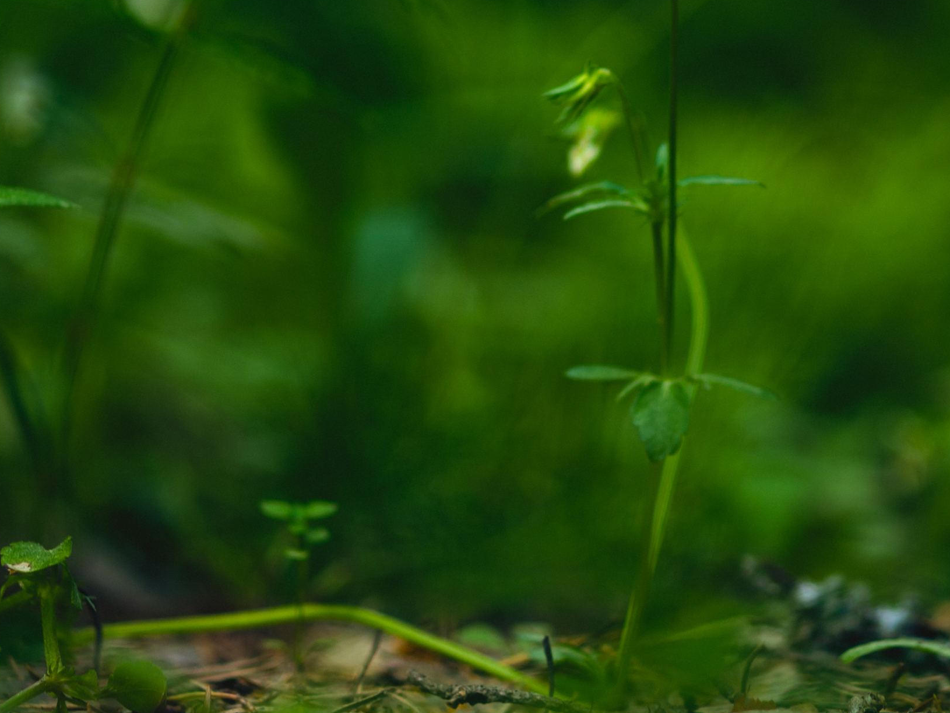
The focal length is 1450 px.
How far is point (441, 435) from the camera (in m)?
0.438
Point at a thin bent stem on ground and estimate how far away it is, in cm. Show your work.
Location: (327, 615)
Opposite edges: (108, 623), (543, 683)
Size in pixels = sqrt((543 - 108)^2 + (683 - 623)^2) = 439 px
Actual size ≈ 8.5 cm
Depth = focal length * actual size / size in pixels = 1450 * 8.5 / 439 = 28.1 cm
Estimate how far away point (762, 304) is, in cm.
50.8
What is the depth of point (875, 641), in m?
0.297
